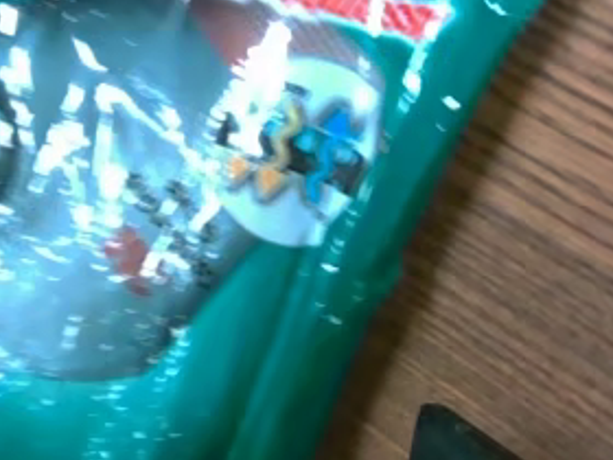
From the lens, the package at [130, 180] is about 0.128 m away.
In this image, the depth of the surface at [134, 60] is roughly 0.126 m.
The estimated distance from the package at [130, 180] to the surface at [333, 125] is 0.038 m.
